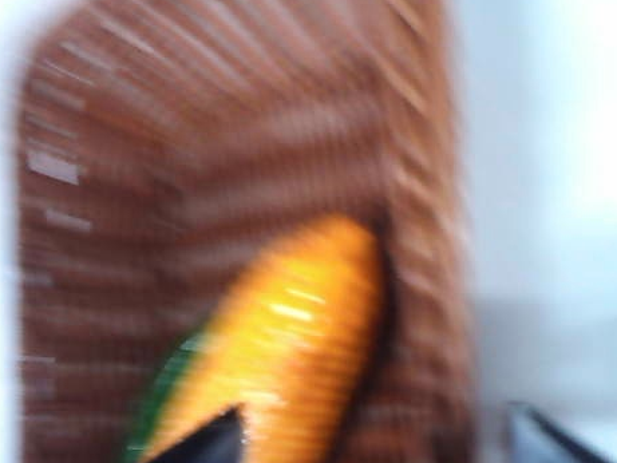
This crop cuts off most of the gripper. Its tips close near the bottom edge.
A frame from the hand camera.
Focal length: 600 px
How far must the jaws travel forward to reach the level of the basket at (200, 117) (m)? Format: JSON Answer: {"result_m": 0.156}
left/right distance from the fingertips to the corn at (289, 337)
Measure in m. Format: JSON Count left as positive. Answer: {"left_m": 0.026}
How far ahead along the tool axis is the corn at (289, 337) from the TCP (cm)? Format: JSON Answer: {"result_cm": 5.3}
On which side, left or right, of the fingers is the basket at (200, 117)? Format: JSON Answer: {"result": "left"}
